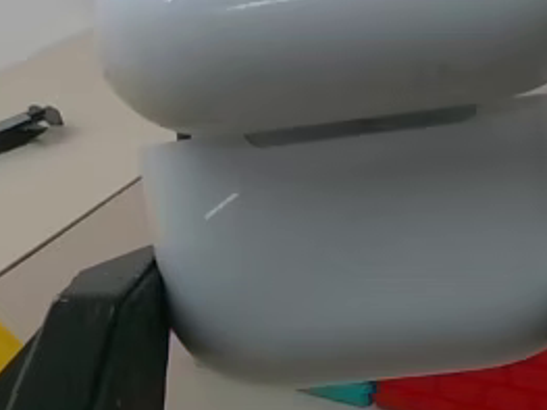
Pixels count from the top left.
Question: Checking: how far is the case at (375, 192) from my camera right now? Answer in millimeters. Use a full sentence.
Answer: The case at (375, 192) is at a depth of 88 mm.

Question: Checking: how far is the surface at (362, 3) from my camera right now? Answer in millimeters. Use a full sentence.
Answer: The surface at (362, 3) is at a depth of 75 mm.

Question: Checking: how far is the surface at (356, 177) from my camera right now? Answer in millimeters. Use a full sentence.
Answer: The surface at (356, 177) is at a depth of 88 mm.

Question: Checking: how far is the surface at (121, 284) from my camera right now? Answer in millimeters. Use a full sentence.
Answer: The surface at (121, 284) is at a depth of 87 mm.

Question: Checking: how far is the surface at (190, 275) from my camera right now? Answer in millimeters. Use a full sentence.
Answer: The surface at (190, 275) is at a depth of 91 mm.

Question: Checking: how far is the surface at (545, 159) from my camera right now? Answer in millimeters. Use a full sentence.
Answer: The surface at (545, 159) is at a depth of 86 mm.

